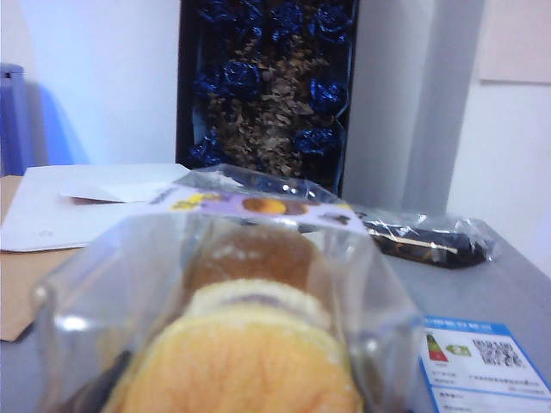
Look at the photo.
Q: The sealed dark packet @ column 426, row 237 — depth? (Unit: mm)
A: 241 millimetres.
Q: is the camera less than 100 millimetres away from the spot at pixel column 504, row 306
A: No.
Q: Measure how far the spot at pixel column 162, row 116 and the sealed dark packet @ column 426, row 237 are from each other. (Unit: mm)
A: 506 millimetres.
Q: What is the depth value of the spot at pixel column 179, row 132? (Unit: mm)
A: 489 millimetres.
Q: Depth reading at the spot at pixel column 15, row 363? (Unit: mm)
A: 137 millimetres.
Q: How far into the scene is the spot at pixel column 485, row 108, counting from the camera? (Unit: mm)
A: 402 millimetres.
